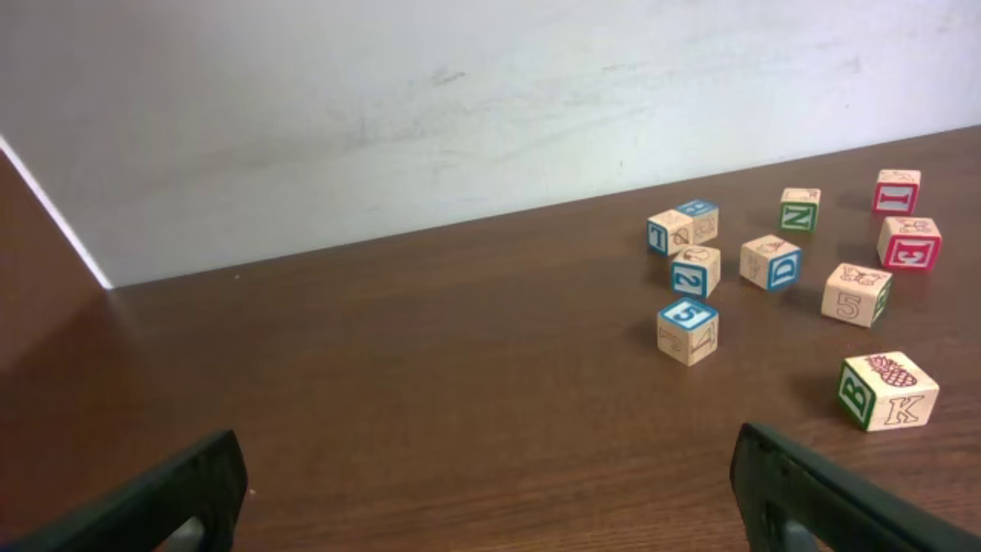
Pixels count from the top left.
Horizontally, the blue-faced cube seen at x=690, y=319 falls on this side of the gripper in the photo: right
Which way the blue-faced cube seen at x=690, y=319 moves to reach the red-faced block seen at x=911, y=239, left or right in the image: right.
